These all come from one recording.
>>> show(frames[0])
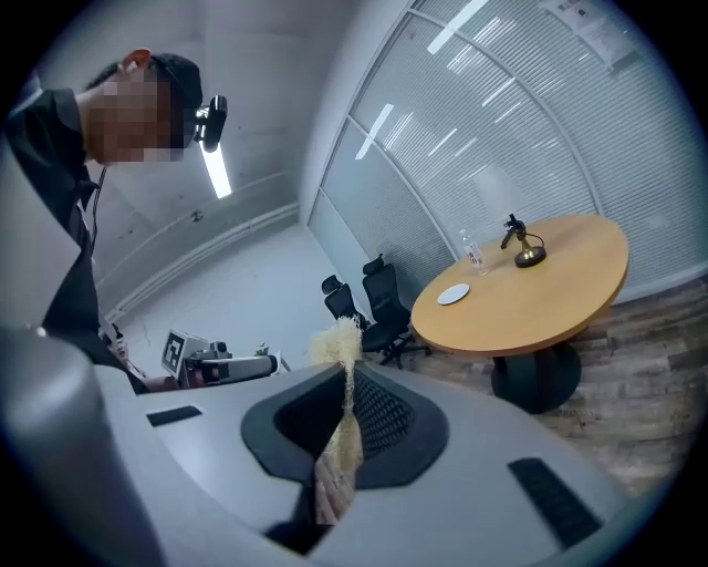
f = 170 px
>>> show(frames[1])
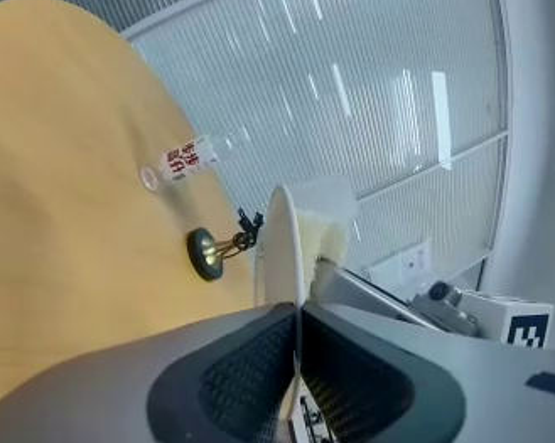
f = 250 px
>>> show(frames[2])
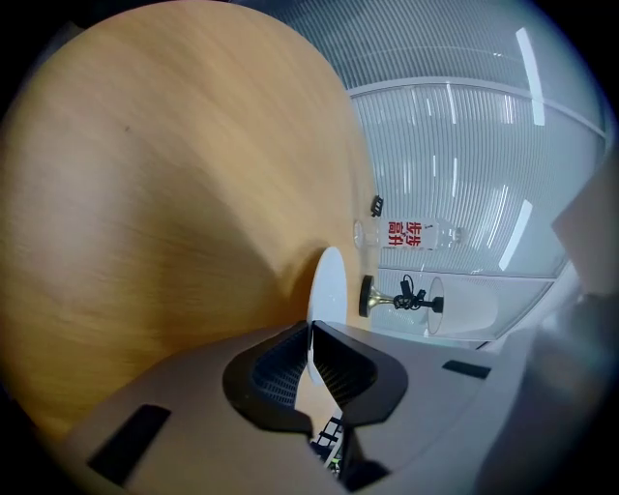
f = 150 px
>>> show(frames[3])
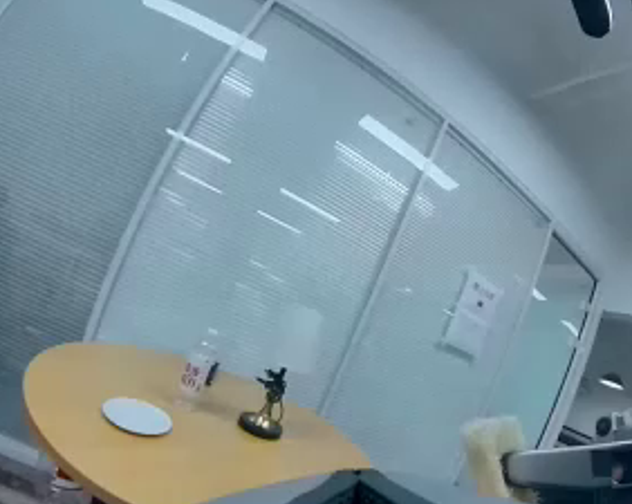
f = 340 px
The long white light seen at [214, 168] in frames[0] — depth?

around 1.28 m

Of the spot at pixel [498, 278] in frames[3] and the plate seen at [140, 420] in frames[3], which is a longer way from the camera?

the spot at pixel [498, 278] in frames[3]

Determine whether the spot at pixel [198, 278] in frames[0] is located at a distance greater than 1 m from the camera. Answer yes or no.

yes

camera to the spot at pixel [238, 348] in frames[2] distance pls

around 0.07 m

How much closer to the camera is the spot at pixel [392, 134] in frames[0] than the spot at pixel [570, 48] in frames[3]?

0.53 m

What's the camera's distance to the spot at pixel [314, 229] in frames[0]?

around 3.07 m

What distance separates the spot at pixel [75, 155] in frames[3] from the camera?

around 1.25 m

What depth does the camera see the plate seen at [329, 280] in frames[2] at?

around 0.16 m

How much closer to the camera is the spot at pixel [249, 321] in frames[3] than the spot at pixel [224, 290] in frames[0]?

1.16 m

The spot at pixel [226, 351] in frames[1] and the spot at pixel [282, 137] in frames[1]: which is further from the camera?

the spot at pixel [282, 137] in frames[1]

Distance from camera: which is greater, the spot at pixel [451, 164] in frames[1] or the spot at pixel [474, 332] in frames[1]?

the spot at pixel [451, 164] in frames[1]

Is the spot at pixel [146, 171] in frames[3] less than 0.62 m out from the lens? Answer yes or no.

no

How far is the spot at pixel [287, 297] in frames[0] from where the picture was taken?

around 2.94 m

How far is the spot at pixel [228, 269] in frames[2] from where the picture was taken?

around 0.08 m

